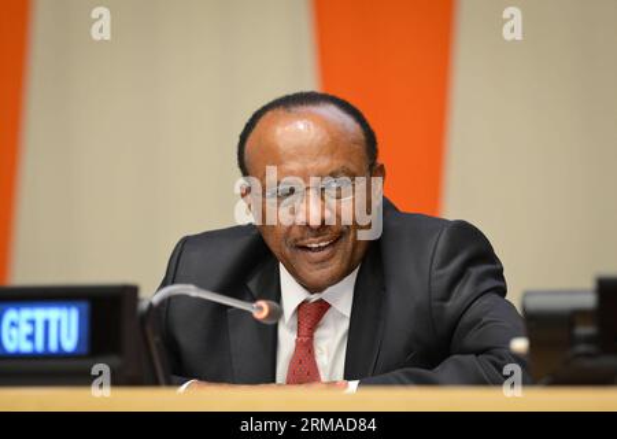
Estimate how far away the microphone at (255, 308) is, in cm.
474.4
